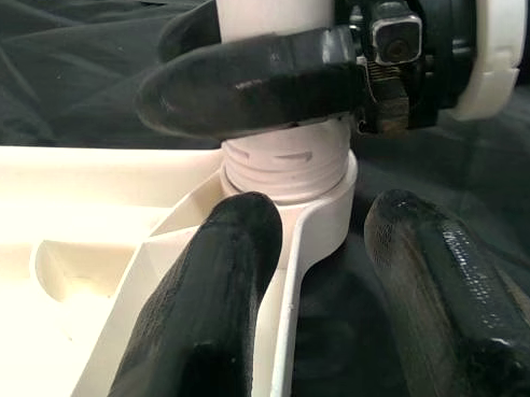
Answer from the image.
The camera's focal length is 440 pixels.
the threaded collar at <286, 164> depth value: 156 mm
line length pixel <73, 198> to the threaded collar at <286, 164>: 110 mm
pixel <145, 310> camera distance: 69 mm
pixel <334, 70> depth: 111 mm
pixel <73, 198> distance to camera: 208 mm
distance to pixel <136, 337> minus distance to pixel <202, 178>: -132 mm
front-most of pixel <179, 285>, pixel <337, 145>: pixel <179, 285>
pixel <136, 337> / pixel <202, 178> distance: 136 mm
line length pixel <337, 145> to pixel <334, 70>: 51 mm
